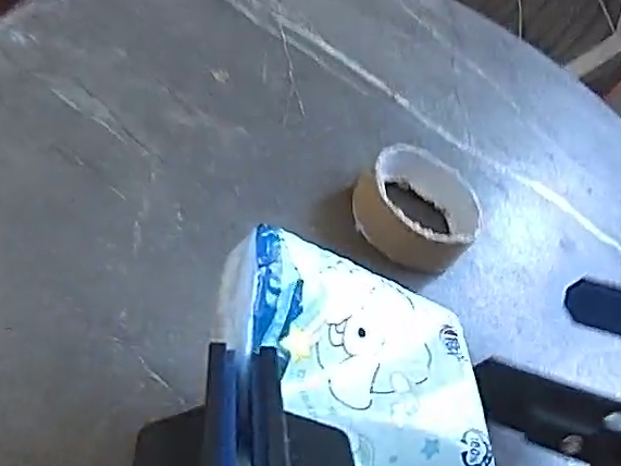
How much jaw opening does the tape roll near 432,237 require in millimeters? approximately 47 millimeters
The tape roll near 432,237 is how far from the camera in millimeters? approximately 232 millimeters
